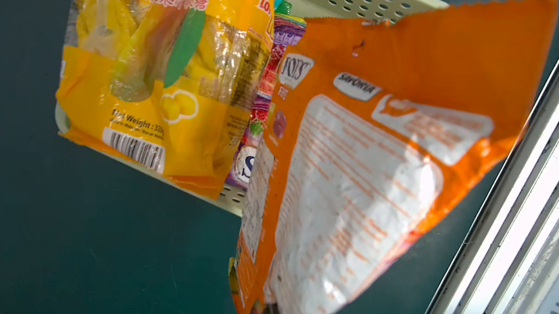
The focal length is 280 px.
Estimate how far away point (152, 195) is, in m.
0.338
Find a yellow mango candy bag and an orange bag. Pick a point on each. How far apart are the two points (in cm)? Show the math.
Yellow mango candy bag: pixel (167, 49), depth ≈ 19.2 cm
Orange bag: pixel (402, 104), depth ≈ 6.8 cm
Offset across the image ≈ 12.8 cm
Depth offset = 19.2 − 6.8 = 12.4 cm
Distance = √(offset across the image² + depth offset²) = √(12.8² + 12.4²) = 17.8 cm
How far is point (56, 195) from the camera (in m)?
0.349
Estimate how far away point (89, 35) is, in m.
0.197
